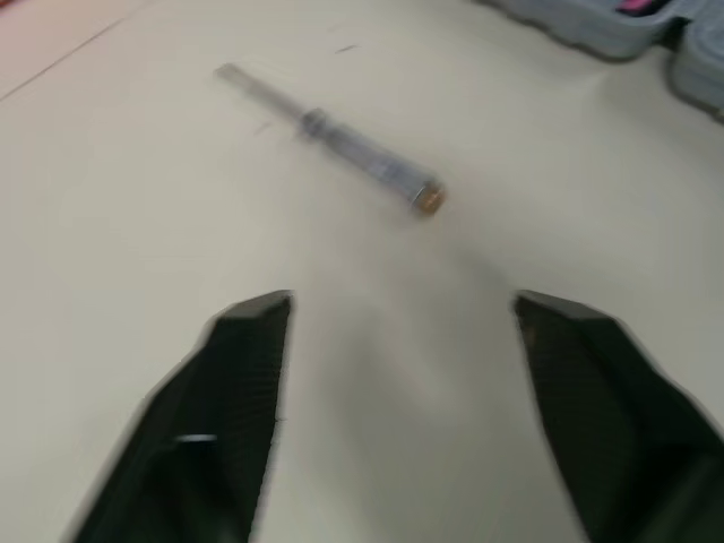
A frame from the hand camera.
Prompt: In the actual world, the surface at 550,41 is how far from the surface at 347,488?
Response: Best guess: 19.7 cm.

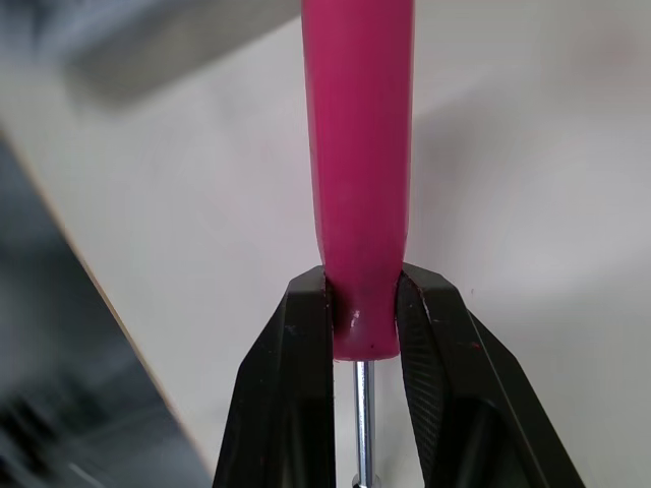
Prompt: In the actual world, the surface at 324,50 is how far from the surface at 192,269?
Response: Best guess: 9.3 cm.

